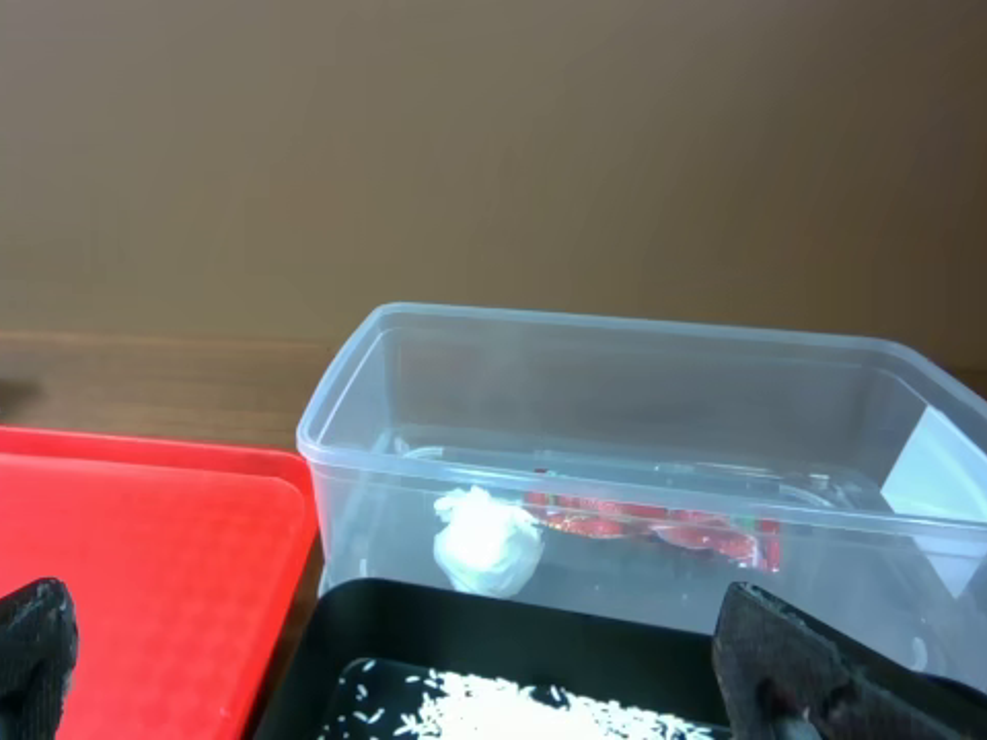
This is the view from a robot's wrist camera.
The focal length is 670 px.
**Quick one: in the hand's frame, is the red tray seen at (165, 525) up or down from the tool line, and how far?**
Move 17.5 cm down.

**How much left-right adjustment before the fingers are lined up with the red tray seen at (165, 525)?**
Roughly 13.6 cm left.

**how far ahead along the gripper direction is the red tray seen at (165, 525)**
Approx. 24.5 cm.

